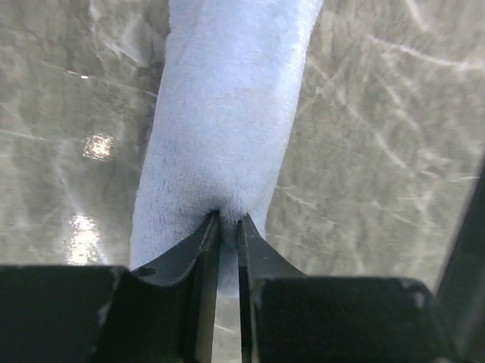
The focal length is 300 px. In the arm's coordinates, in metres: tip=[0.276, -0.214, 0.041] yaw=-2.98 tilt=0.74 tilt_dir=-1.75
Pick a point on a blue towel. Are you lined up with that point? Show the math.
Blue towel: at (235, 60)
Spot straight below the gripper: (229, 218)
Error right in the picture ≈ -0.001 m
Error up in the picture ≈ 0.072 m
Picture right, in the arm's axes = (cos(yaw), sin(yaw)) = (cos(-2.98), sin(-2.98)) = (-0.987, -0.161)
Picture up, in the arm's axes = (-sin(yaw), cos(yaw)) = (0.161, -0.987)
Move = error right · picture right + error up · picture up = -0.001 · (-0.987, -0.161) + 0.072 · (0.161, -0.987) = (0.013, -0.071) m
Target = tip + move = (0.276, -0.214) + (0.013, -0.071) = (0.289, -0.285) m
Length of the move = √(0.013² + (-0.071)²) = 0.072 m
Lined up (within 0.02 m)? 0.072 ≥ 0.02, so no
